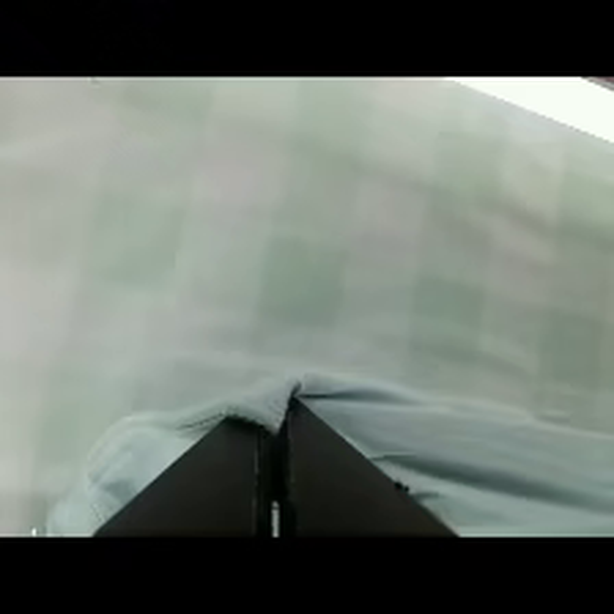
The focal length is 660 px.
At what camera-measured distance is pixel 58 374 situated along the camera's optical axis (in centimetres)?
27.3

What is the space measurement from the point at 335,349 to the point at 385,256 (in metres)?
0.053

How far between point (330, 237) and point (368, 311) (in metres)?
0.040

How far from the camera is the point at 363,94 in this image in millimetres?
324

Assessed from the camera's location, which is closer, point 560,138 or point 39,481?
point 39,481

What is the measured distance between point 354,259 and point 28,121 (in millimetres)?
156

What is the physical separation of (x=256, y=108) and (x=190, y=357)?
120mm

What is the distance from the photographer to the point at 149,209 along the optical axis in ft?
0.946

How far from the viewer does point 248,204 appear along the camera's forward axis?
11.91 inches

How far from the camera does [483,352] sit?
33.5 cm

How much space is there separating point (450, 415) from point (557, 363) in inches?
2.74

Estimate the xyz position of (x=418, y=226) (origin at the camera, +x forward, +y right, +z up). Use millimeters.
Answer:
(328, 66, 46)

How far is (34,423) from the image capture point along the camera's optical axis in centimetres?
26.8

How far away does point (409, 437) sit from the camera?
31.9 cm

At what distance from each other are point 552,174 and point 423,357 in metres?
0.126

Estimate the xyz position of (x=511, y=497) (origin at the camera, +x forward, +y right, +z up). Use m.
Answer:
(0.329, 0.113, -0.090)

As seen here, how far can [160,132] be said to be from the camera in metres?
0.292

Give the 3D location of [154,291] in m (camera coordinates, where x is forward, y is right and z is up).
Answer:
(0.287, -0.057, 0.011)

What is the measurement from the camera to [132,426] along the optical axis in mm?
279
